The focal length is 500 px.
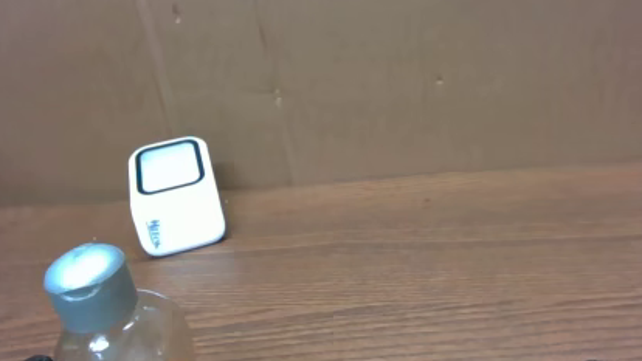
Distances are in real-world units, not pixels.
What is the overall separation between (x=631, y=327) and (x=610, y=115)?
30.4 cm

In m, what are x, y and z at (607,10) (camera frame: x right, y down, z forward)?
(0.295, -0.176, 0.518)

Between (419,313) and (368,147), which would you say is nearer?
(419,313)

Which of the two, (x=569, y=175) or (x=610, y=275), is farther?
(x=569, y=175)

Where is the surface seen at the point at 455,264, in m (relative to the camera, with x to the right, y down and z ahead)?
(0.118, 0.074, 0.437)

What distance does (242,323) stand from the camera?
410mm

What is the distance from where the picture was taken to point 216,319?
41.7cm

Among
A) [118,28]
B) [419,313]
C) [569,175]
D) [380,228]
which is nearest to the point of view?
[419,313]

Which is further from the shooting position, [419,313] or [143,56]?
[143,56]

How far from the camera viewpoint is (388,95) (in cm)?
59.3

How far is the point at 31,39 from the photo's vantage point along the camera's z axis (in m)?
0.64

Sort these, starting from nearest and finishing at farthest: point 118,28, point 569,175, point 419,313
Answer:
point 419,313
point 569,175
point 118,28

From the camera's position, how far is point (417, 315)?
1.260ft

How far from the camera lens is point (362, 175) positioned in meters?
0.64

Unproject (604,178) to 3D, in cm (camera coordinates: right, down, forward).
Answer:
(31.0, -0.2, 54.3)

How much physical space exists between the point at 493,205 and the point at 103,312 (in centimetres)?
42.4

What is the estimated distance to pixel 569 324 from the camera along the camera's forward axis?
13.69 inches

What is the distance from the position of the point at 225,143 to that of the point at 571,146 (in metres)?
0.42

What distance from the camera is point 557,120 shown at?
1.871 ft

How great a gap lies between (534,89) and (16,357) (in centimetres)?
57.1

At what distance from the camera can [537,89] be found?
1.840 feet

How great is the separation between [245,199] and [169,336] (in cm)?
42.6

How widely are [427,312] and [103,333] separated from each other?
25.5 centimetres
